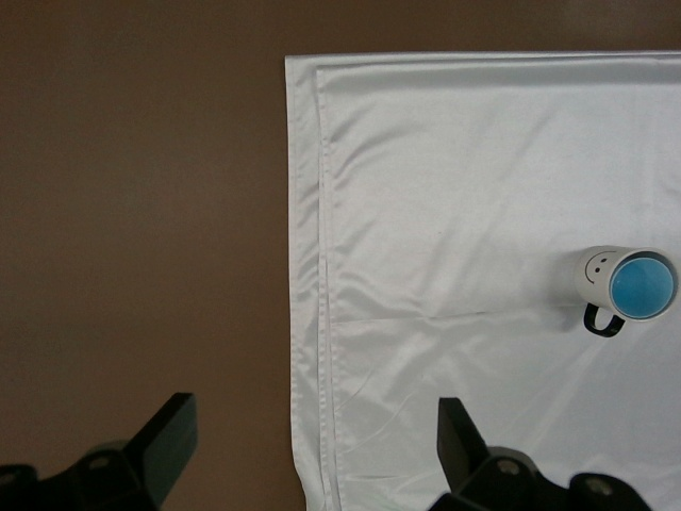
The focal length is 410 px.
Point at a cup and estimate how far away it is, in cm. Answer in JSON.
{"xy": [632, 282], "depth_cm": 51.0}
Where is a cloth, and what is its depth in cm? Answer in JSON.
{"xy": [454, 178], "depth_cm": 57.6}
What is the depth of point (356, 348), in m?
0.605
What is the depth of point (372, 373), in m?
0.609
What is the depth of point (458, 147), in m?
0.571
